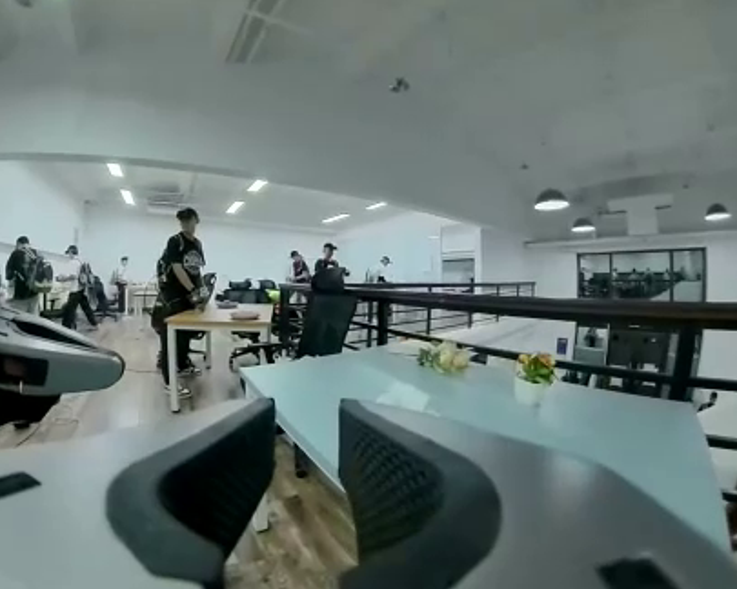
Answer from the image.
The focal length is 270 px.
**Distance of the surface at (111, 139) from the lens?
(A) 1.5 m
(B) 0.8 m**
A

**Is the surface at (222, 306) nearer to the point the photo was taken from than the surface at (346, 169)?
(A) No
(B) Yes**
B

**how far away is the surface at (346, 79) from the surface at (111, 139)
(A) 10.7 m
(B) 5.4 m
(C) 21.3 m
(D) 2.7 m**
D

**please estimate depth for the surface at (346, 79)
(A) 1.4 m
(B) 2.8 m**
B

